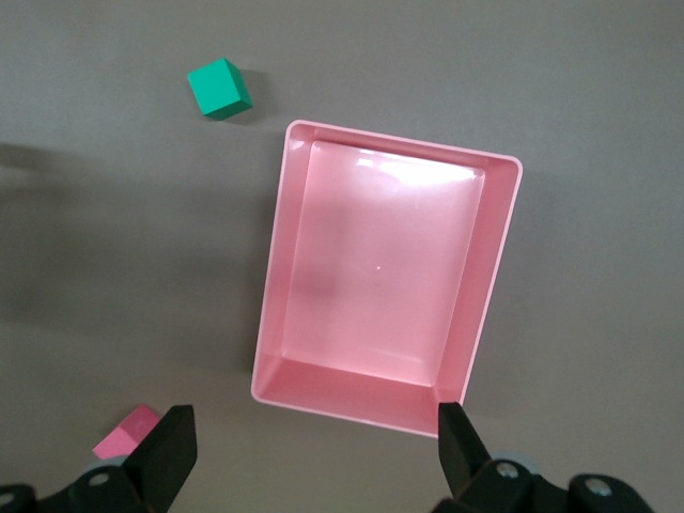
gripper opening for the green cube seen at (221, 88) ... 0.062 m.
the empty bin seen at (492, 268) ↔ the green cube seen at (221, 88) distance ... 0.360 m.
